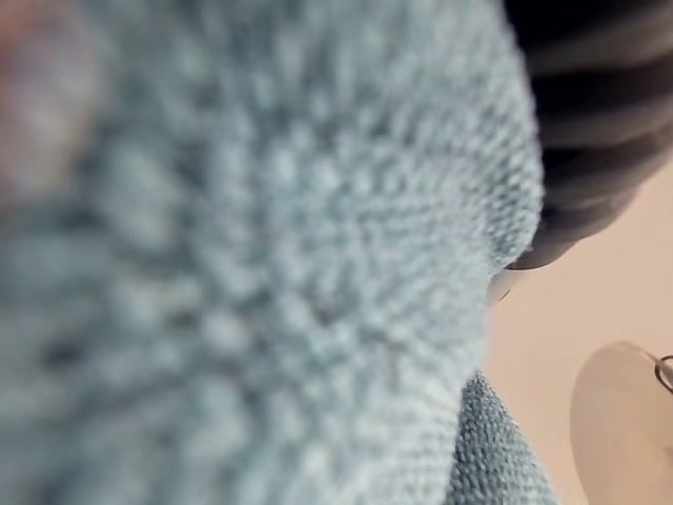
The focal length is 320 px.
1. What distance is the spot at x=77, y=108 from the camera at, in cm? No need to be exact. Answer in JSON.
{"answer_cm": 3}
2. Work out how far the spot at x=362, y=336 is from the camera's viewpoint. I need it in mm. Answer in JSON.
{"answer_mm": 49}
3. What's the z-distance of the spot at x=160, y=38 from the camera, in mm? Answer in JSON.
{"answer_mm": 37}
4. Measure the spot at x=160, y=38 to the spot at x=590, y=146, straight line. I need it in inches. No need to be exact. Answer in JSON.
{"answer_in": 3}
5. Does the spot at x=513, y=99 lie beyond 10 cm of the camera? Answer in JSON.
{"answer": false}
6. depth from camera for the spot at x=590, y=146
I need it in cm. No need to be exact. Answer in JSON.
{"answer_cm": 6}
